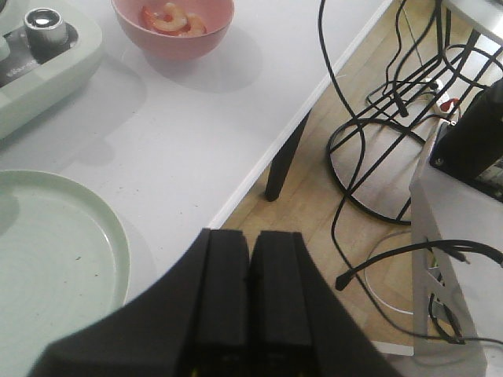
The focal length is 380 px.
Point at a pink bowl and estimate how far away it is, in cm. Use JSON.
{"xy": [191, 49], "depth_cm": 41.4}
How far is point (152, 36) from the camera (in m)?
0.393
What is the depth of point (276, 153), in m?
0.415
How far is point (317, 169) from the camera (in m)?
1.410
